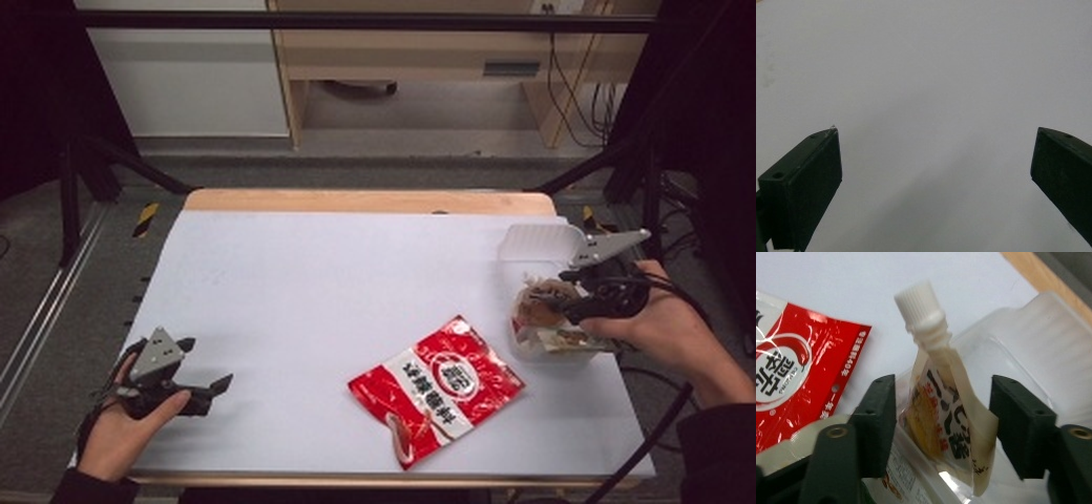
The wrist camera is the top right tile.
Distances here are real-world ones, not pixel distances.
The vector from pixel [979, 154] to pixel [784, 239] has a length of 12.1 centimetres.
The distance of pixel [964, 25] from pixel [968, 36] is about 1.9 centimetres.
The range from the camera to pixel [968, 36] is 23.4 centimetres.
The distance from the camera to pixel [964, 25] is 24.5 centimetres.
